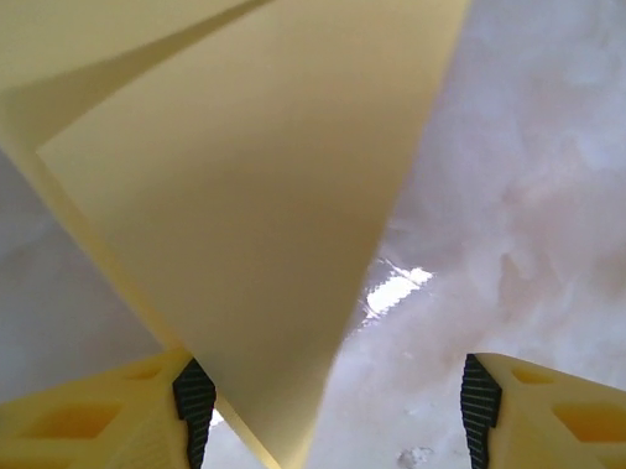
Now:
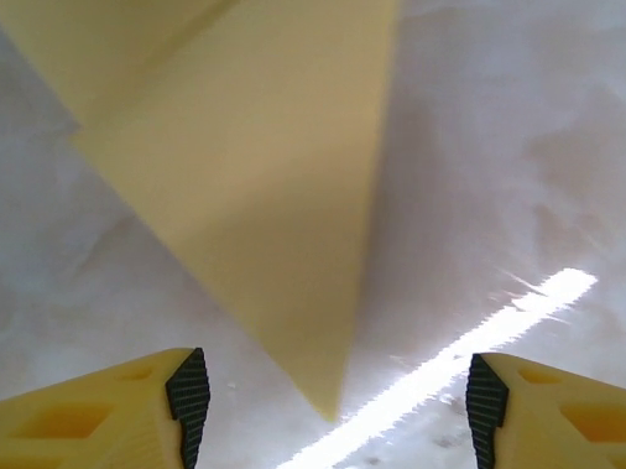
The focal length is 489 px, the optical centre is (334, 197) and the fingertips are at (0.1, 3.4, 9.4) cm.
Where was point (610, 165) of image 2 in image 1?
[568, 217]
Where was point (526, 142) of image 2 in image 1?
[502, 187]
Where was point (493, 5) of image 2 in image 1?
[490, 43]
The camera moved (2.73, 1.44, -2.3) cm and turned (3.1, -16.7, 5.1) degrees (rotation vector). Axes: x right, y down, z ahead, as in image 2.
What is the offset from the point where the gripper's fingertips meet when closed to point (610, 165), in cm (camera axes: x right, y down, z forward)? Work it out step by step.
Same point in image 1: (568, 217)
Lens distortion: small
With the camera's turn undone = (568, 217) rotated by (-3.1, 16.7, -5.1) degrees = (782, 218)
Parallax in x = 782 - 610 = 172 px
Pixels from centre = 782 - 334 = 448 px
Depth = (focal length × move right - pixels from centre × move ahead) / parallax = (489 × 2.73 - 448 × (-2.3)) / 172 = (1334.97 - (-1030.4)) / 172 = 2365.37 / 172 = 13.8 cm
Right of the camera = (x - centre x) × depth / focal length = (610 - 334) × 13.8 / 489 = 7.8 cm
Down from the camera = (y - centre y) × depth / focal length = (165 - 197) × 13.8 / 489 = -0.9 cm
Offset = (right, down, depth) - fingertips = (7.8, -0.9, 13.8) - (0.1, 3.4, 9.4) = (7.7, -4.3, 4.4) cm
Would closing now pinch that exact spot? no
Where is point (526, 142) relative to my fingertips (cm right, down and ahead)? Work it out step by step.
Same point in image 1: (502, 187)
Lens distortion: small
With the camera's turn undone = (502, 187) rotated by (-3.1, 16.7, -5.1) degrees = (684, 190)
Parallax in x = 684 - 526 = 158 px
Pixels from centre = 684 - 334 = 350 px
Depth = (focal length × move right - pixels from centre × move ahead) / parallax = (489 × 2.73 - 350 × (-2.3)) / 158 = (1334.97 - (-805)) / 158 = 2139.97 / 158 = 13.5 cm
Right of the camera = (x - centre x) × depth / focal length = (526 - 334) × 13.5 / 489 = 5.3 cm
Down from the camera = (y - centre y) × depth / focal length = (142 - 197) × 13.5 / 489 = -1.5 cm
Offset = (right, down, depth) - fingertips = (5.3, -1.5, 13.5) - (0.1, 3.4, 9.4) = (5.2, -4.9, 4.1) cm
Would closing now pinch that exact spot? no
